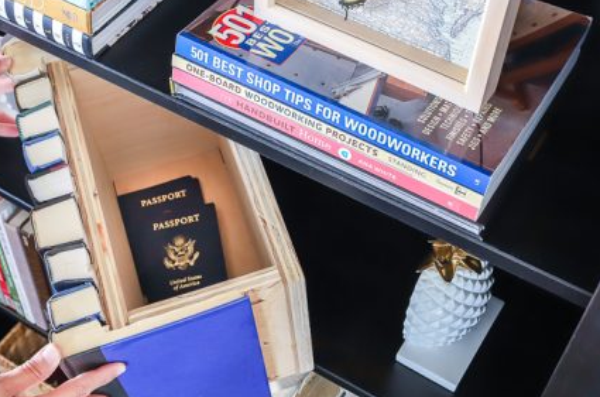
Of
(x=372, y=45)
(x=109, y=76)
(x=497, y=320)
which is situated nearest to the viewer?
(x=372, y=45)

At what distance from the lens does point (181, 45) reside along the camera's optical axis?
0.93 m

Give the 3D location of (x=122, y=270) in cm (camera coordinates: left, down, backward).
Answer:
(22, 9, -114)

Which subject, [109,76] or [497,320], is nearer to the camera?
[109,76]

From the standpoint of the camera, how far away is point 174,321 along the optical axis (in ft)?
3.27

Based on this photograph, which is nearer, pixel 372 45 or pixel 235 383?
pixel 372 45

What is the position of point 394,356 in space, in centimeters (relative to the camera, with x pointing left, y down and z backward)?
(-12, 20, -118)

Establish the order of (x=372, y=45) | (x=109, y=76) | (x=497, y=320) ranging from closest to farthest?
(x=372, y=45) < (x=109, y=76) < (x=497, y=320)

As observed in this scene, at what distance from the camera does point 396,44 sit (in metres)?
0.84

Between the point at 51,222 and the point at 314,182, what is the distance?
422 mm

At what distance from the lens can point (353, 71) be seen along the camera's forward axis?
92cm

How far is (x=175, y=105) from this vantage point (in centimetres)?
98

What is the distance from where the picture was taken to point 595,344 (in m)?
0.87

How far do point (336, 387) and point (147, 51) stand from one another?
545 mm

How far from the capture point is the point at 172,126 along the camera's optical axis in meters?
1.33

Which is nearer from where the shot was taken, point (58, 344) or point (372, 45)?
point (372, 45)

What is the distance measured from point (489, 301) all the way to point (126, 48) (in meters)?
0.57

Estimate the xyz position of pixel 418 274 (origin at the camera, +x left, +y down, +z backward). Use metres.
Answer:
(-0.16, 0.10, -1.24)

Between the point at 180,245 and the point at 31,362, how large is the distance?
0.25m

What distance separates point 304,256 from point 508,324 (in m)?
0.28

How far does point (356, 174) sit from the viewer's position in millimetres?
908

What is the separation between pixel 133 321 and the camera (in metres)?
1.00

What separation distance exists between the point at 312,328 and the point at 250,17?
431mm
